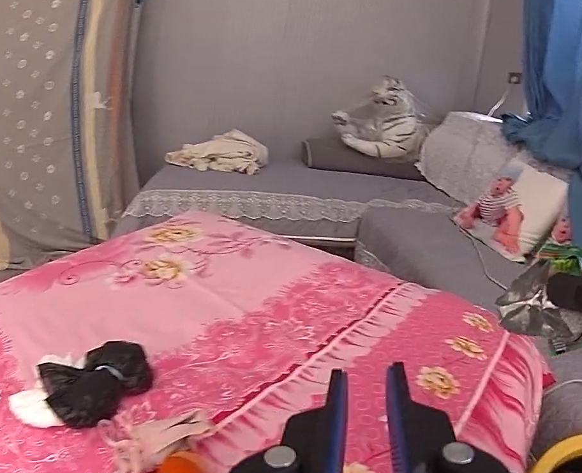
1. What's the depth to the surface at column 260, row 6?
About 213.6 centimeters.
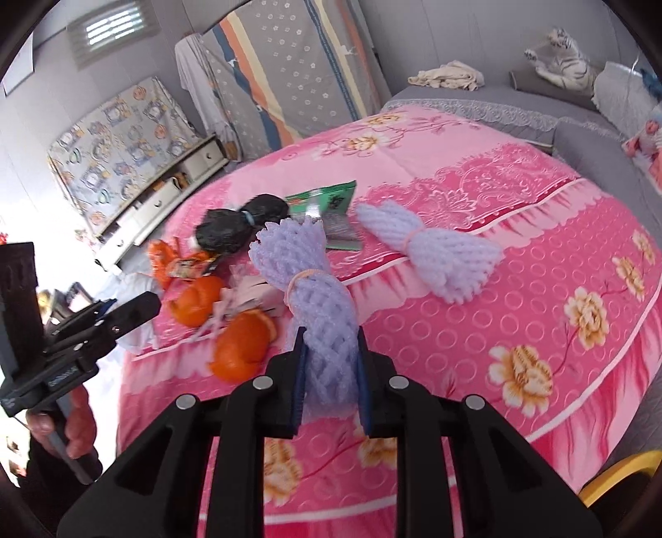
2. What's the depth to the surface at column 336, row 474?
About 11.5 centimeters.
